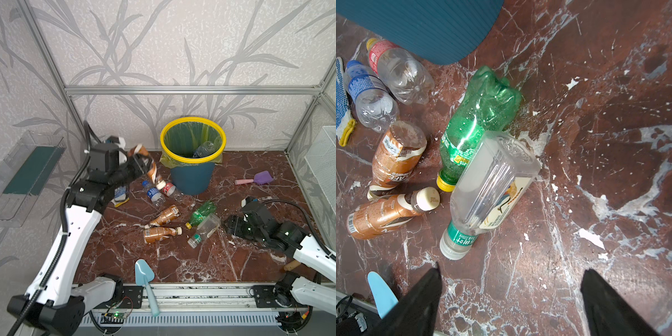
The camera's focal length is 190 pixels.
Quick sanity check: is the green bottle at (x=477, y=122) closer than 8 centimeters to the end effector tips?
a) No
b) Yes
a
